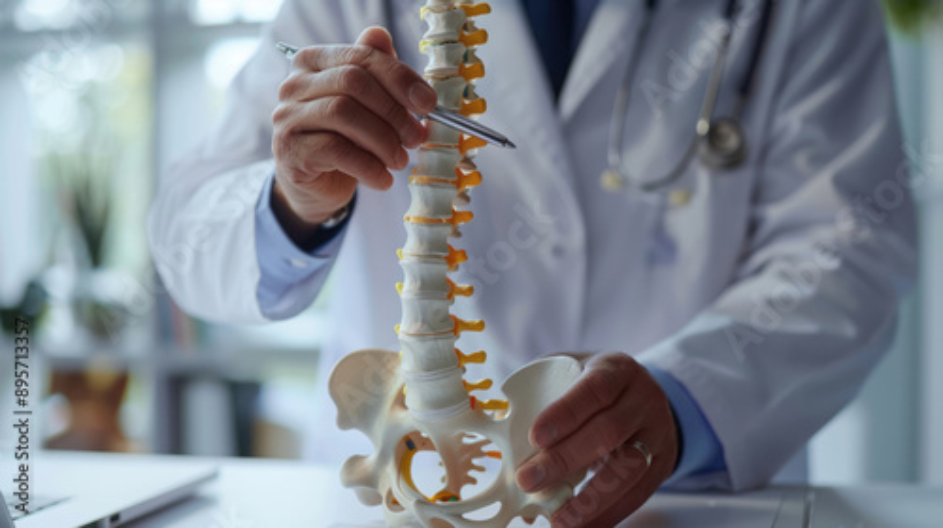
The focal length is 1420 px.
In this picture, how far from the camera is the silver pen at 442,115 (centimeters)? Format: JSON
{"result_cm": 75}
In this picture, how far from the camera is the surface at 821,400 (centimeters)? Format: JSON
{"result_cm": 103}
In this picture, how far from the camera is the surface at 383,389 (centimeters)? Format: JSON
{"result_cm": 82}
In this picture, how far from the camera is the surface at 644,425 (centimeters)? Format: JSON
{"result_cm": 83}
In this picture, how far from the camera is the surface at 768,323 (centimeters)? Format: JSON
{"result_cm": 102}
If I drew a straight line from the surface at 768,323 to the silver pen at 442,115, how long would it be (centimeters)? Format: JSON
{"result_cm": 37}
